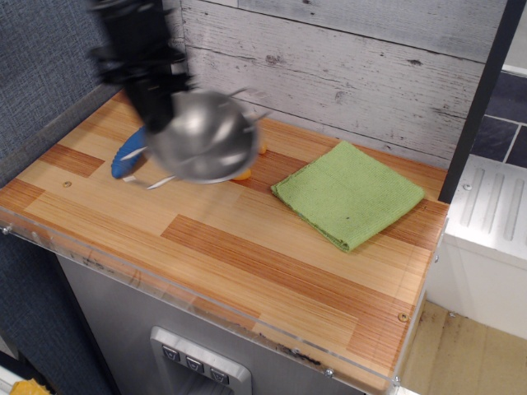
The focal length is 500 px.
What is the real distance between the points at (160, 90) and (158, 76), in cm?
1.1
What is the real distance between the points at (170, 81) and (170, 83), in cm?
0.2
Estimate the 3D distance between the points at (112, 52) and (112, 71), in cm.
3.5
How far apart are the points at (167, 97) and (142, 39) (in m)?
0.06
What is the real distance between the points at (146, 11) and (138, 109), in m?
0.08
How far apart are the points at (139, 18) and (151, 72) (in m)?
0.04
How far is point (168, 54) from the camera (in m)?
0.38
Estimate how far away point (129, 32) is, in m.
0.37
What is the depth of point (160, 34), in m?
0.39
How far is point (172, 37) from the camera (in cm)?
40.3
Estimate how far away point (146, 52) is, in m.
0.38
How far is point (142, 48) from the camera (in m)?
0.38
